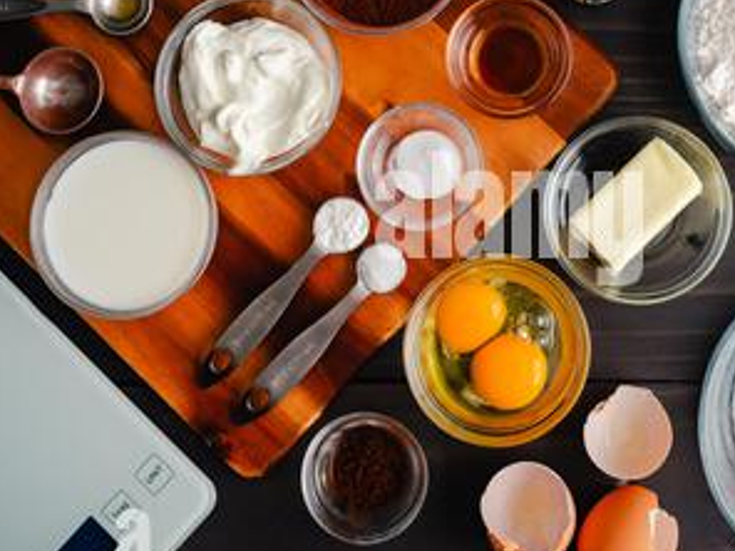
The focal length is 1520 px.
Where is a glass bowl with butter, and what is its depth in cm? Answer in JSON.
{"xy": [636, 209], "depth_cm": 79.2}
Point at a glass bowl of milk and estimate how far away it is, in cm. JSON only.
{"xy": [122, 224], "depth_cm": 79.4}
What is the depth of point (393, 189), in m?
0.805
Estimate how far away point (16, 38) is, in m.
0.802
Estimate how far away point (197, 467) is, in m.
0.799
